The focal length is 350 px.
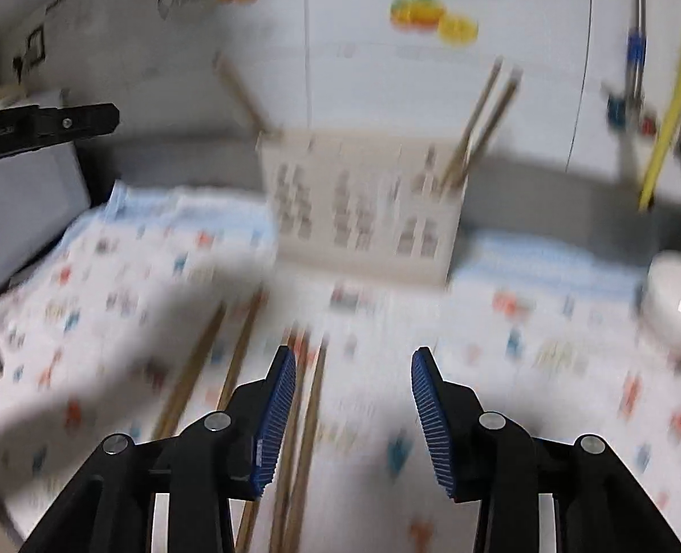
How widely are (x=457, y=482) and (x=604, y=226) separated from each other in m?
0.448

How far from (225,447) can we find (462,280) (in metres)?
0.339

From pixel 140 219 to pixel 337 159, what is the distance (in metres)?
0.385

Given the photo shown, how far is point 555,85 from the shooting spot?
0.302 m

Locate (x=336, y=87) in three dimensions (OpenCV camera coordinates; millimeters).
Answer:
(-6, -230, 384)

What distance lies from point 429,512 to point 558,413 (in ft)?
0.443

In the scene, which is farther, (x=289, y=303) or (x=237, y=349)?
(x=289, y=303)

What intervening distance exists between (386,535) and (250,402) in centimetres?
16.5

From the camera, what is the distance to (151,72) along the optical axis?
1.377 feet

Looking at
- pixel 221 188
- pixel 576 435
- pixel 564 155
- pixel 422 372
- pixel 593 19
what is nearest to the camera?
pixel 422 372

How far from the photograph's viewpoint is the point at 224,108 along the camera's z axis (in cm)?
43.5

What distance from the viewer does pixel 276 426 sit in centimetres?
8.9

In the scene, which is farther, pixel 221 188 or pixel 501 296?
pixel 221 188

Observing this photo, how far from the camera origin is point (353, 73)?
36.8cm

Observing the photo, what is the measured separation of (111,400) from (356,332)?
0.771ft

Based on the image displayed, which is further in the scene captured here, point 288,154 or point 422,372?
point 288,154

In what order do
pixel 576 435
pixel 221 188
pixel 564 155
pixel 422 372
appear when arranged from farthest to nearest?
pixel 221 188 > pixel 564 155 > pixel 576 435 > pixel 422 372

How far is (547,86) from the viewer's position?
1.008 feet

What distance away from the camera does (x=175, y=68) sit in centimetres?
41.0

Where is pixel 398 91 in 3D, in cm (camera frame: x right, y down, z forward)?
(6.7, -21.7, 36.7)

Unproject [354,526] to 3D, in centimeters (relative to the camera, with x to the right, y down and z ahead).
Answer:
(0.8, 15.9, 18.2)

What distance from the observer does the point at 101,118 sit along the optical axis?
0.493ft

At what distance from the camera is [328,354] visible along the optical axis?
295mm
